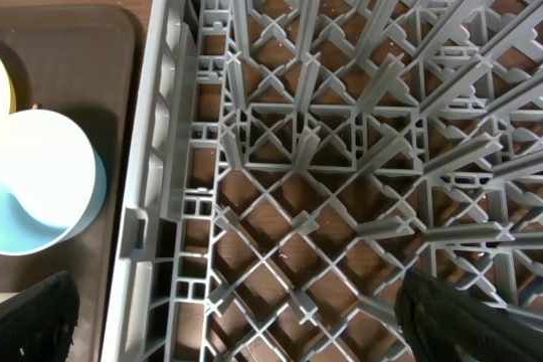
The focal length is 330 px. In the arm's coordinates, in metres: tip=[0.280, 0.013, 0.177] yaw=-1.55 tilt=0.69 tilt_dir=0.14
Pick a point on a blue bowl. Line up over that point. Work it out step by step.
Blue bowl: at (25, 186)
Spot straight below the gripper: (254, 276)
Gap right in the picture ~ -0.212 m
Gap up in the picture ~ 0.077 m
Picture right, in the arm's axes = (cos(yaw), sin(yaw)) = (cos(-1.55), sin(-1.55)) = (0.021, -1.000)
Picture up, in the arm's axes = (-sin(yaw), cos(yaw)) = (1.000, 0.021)
Move = gap right * picture right + gap up * picture up = -0.212 * (0.021, -1.000) + 0.077 * (1.000, 0.021) = (0.073, 0.214) m
Target = tip + move = (0.280, 0.013) + (0.073, 0.214) = (0.353, 0.227) m
Distance to move = sqrt(0.073**2 + 0.214**2) = 0.226 m
Lined up to begin with (within 0.02 m)? 0.226 >= 0.02, so no
